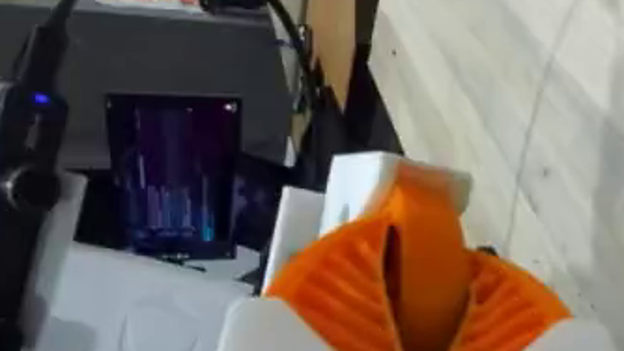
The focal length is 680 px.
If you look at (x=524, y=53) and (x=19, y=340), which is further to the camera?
(x=524, y=53)

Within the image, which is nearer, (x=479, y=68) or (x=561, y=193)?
(x=561, y=193)

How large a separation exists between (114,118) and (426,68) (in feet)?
4.799

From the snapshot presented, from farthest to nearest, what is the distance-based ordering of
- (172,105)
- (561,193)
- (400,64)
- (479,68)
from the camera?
1. (172,105)
2. (400,64)
3. (479,68)
4. (561,193)

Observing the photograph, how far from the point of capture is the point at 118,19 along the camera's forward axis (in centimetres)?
304.0

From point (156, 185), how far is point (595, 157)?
182.5cm

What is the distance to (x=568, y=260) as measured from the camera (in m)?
0.391

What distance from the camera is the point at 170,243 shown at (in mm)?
2195

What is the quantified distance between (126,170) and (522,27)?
173.0 centimetres

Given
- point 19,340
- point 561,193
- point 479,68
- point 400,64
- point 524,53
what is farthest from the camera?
point 400,64

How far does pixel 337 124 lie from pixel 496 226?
37.7 centimetres

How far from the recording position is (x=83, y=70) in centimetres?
306.1

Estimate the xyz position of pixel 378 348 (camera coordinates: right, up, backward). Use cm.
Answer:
(1.5, -4.0, -15.4)

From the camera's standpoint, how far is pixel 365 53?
4.588ft

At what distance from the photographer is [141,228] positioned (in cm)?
215.9

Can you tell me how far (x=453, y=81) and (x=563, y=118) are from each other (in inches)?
7.63

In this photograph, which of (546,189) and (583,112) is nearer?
(583,112)

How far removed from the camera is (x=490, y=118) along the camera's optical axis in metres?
0.509

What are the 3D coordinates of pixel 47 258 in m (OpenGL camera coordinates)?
(-0.105, -0.034, -0.289)

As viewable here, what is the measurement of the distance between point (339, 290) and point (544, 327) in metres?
0.050

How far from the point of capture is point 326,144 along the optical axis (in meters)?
0.894

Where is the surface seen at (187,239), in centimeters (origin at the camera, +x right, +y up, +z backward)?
(-38.0, -20.3, -219.1)

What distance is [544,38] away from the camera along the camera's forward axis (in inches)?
16.94
